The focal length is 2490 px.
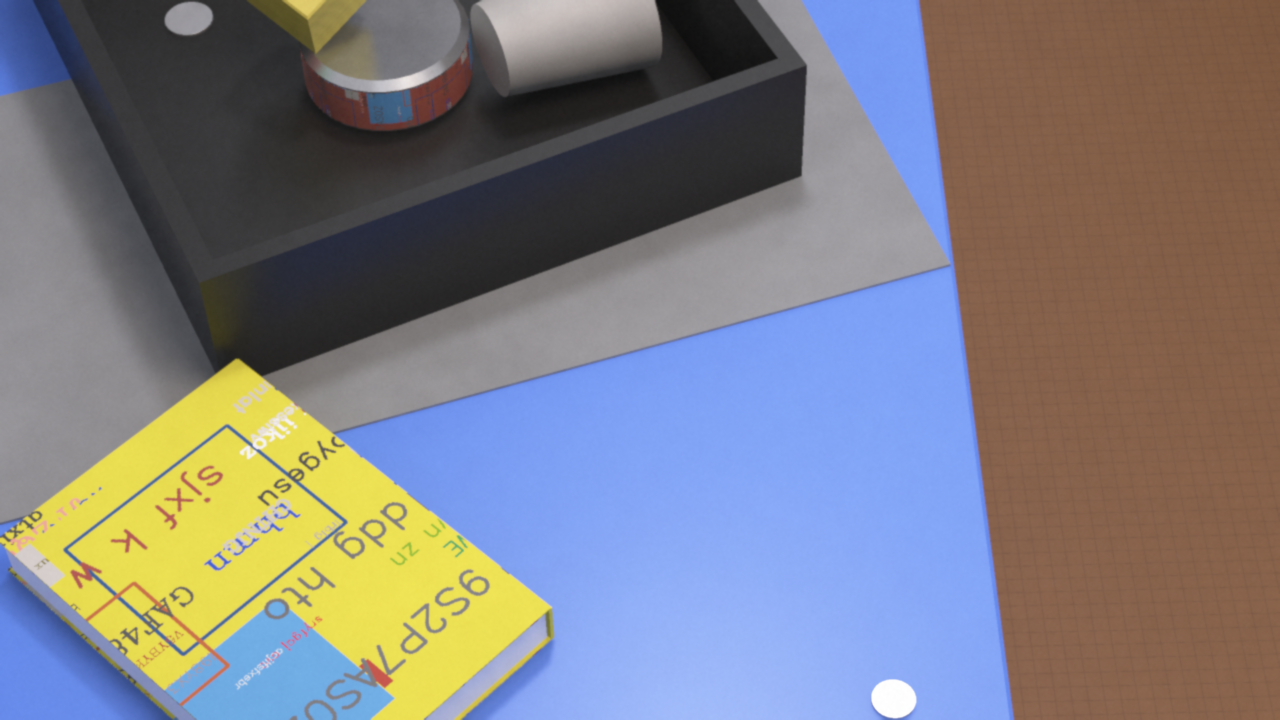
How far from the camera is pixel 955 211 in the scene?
7.169 feet

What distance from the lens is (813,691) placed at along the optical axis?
1037 millimetres

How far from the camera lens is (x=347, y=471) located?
108.2 centimetres

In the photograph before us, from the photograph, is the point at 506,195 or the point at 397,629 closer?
the point at 397,629

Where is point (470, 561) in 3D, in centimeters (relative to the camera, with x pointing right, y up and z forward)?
(-7.1, -8.5, 105.1)

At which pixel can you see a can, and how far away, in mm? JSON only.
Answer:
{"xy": [392, 64], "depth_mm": 1222}

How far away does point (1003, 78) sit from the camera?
228.9 cm

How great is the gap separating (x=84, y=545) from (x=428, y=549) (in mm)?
147

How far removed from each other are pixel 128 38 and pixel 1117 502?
0.988m

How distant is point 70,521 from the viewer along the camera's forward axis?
1.067m

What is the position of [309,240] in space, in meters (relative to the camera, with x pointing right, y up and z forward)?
(-0.146, 0.053, 1.099)

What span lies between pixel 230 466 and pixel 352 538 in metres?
0.068

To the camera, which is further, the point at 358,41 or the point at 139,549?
the point at 358,41

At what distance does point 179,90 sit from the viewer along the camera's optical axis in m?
1.263

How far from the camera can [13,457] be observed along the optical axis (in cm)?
111.9

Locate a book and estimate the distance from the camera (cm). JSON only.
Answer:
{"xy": [272, 572], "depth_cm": 104.9}

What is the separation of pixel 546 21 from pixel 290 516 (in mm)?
290

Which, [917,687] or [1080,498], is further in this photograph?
[1080,498]

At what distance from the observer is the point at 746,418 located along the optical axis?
1129 millimetres
